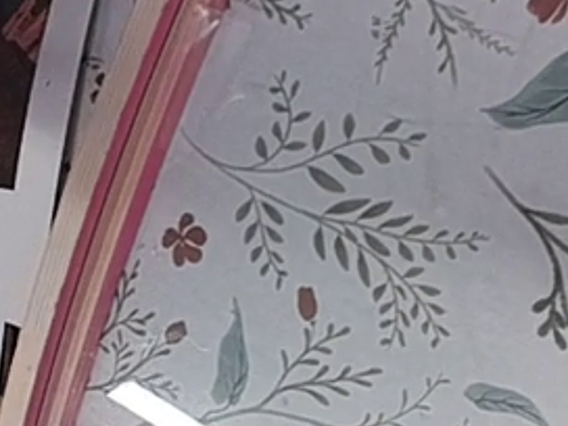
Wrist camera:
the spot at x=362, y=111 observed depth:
194 mm
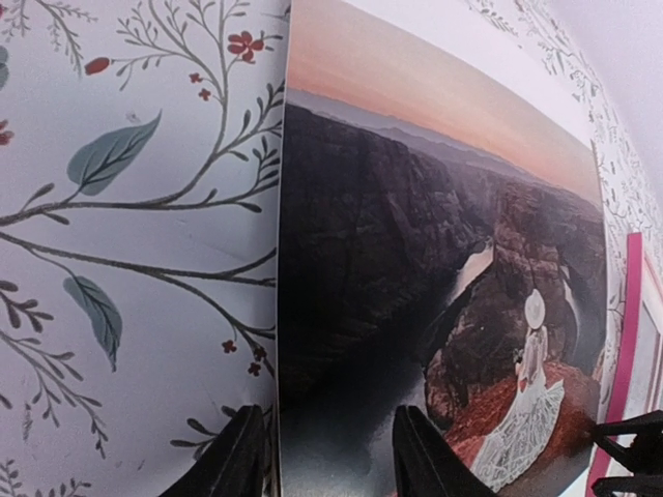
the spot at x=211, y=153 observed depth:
101 mm
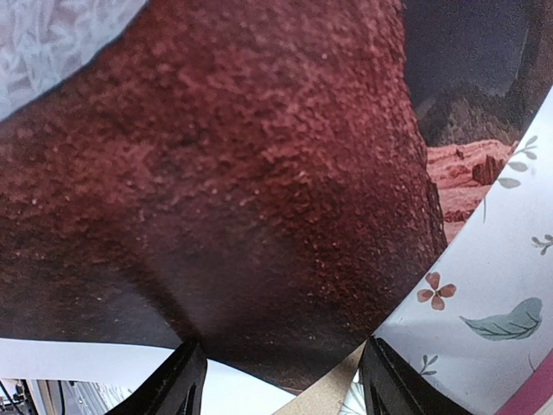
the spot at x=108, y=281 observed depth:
62 mm
